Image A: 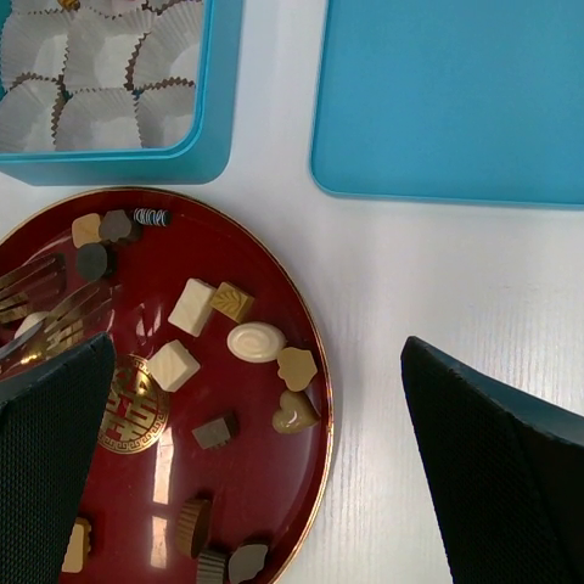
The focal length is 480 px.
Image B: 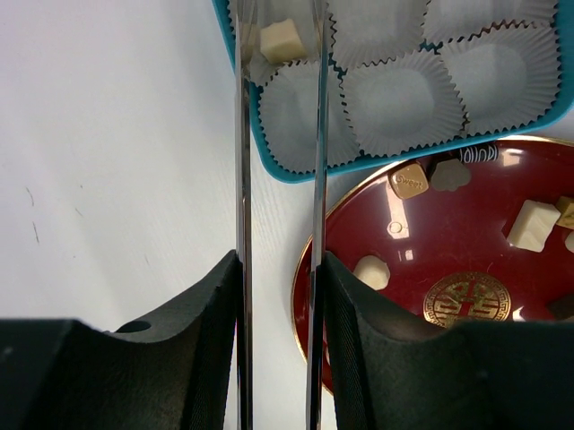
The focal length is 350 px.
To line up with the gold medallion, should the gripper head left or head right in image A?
Left.
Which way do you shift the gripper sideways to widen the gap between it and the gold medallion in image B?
Left.
